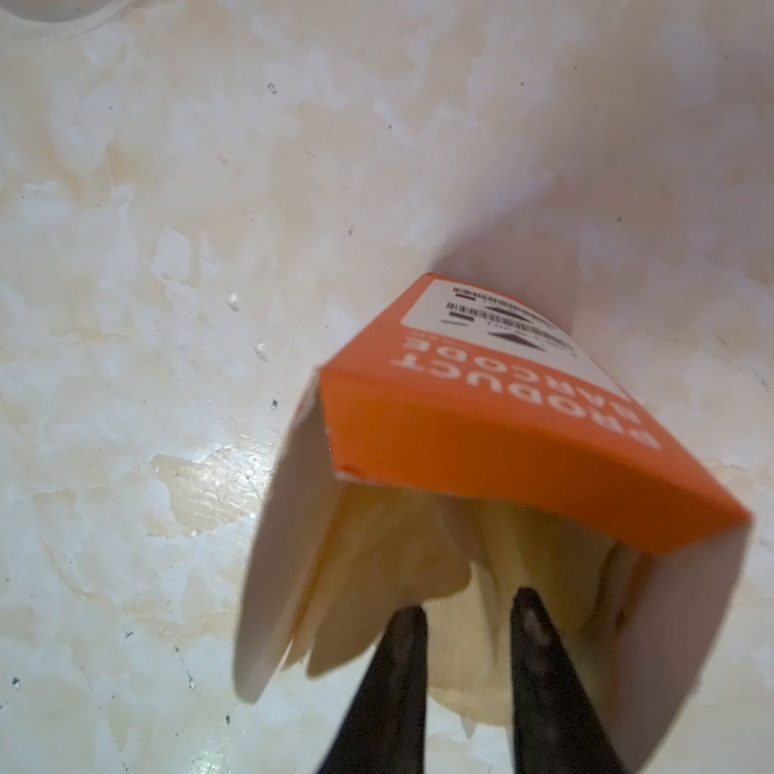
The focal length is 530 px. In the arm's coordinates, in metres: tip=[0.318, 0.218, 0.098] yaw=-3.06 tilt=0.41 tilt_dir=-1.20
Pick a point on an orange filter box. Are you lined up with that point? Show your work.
Orange filter box: at (463, 403)
Spot straight below the gripper: (490, 456)
Gap right in the picture: about 0.005 m, ignoring height (the point only appears left of the landing spot because of the viewpoint)
Gap up in the picture: about 0.043 m
Picture right, in the arm's axes = (cos(yaw), sin(yaw)) = (cos(-3.06), sin(-3.06)) = (-0.997, -0.082)
Picture up, in the arm's axes = (-sin(yaw), cos(yaw)) = (0.082, -0.997)
Move = gap right * picture right + gap up * picture up = 0.005 * (-0.997, -0.082) + 0.043 * (0.082, -0.997) = (-0.001, -0.043) m
Goal = tip + move = (0.318, 0.218) + (-0.001, -0.043) = (0.317, 0.175) m
Length of the move = sqrt((-0.001)^2 + (-0.043)^2) = 0.043 m
Lined up (within 0.02 m)? 0.043 >= 0.02, so no
